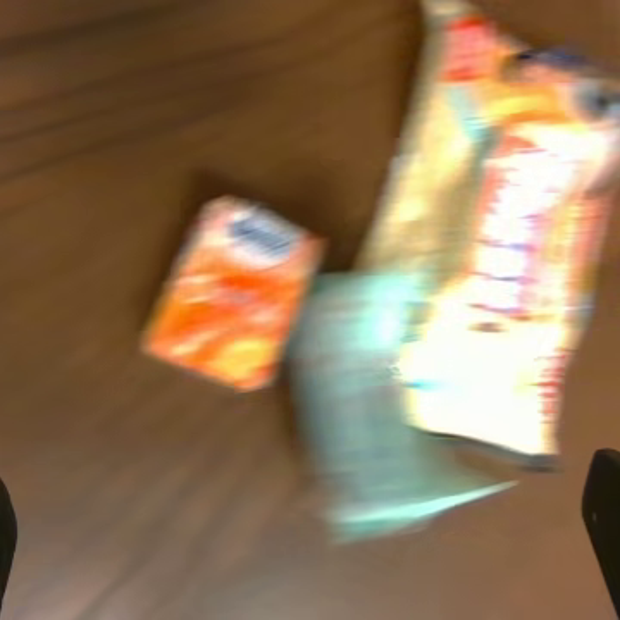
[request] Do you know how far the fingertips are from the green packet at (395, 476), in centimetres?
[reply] 19.2 centimeters
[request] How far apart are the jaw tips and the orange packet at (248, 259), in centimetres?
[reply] 16.3 centimeters
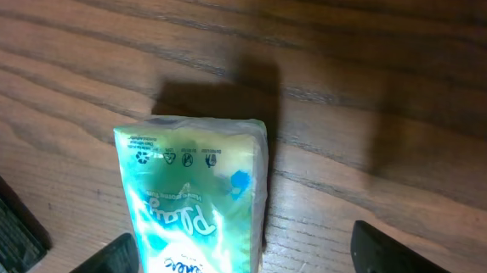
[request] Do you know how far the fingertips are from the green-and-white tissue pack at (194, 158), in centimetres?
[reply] 3.5 centimeters
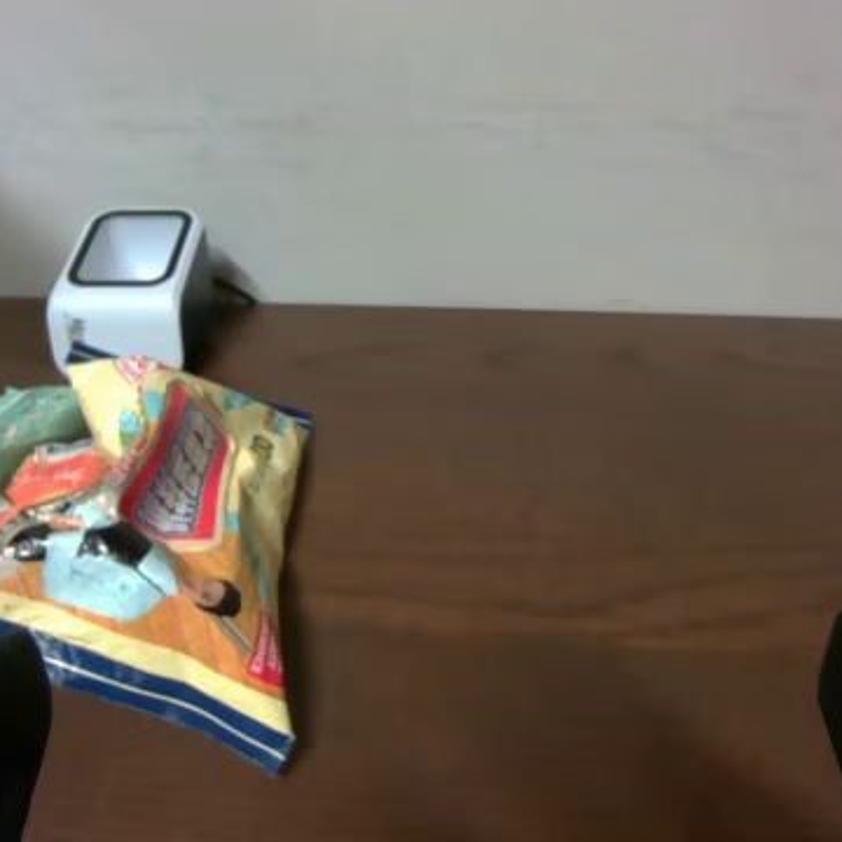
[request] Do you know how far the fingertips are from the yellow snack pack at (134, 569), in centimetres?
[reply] 18.5 centimeters
